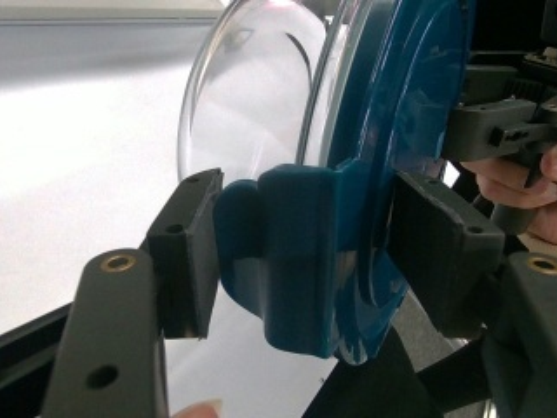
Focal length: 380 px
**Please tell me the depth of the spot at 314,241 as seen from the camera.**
93mm

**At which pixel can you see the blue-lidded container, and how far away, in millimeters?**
385,147, 98mm

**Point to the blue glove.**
I can't spot any blue glove.

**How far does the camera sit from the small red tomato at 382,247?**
I can't see the small red tomato here.

